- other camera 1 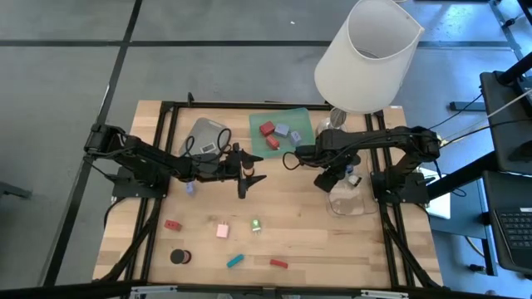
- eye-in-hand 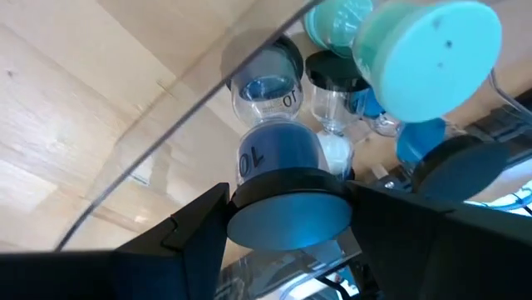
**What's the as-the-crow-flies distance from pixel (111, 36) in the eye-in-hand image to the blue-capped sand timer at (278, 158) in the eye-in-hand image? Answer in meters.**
0.139 metres

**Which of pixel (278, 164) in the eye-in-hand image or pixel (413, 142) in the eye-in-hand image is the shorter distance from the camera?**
pixel (278, 164) in the eye-in-hand image

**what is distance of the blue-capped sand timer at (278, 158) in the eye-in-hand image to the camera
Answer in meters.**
0.092 metres

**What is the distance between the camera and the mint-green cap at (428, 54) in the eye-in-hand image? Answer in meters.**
0.090 metres

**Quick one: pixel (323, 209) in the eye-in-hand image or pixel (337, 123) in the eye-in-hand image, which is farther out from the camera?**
pixel (337, 123) in the eye-in-hand image

